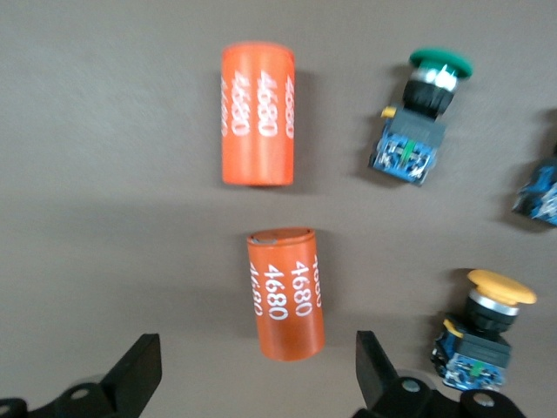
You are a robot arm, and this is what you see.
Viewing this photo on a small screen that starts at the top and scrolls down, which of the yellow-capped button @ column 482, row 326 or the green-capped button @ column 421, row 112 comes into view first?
the green-capped button

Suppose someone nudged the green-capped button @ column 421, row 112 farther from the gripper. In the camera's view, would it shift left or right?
right

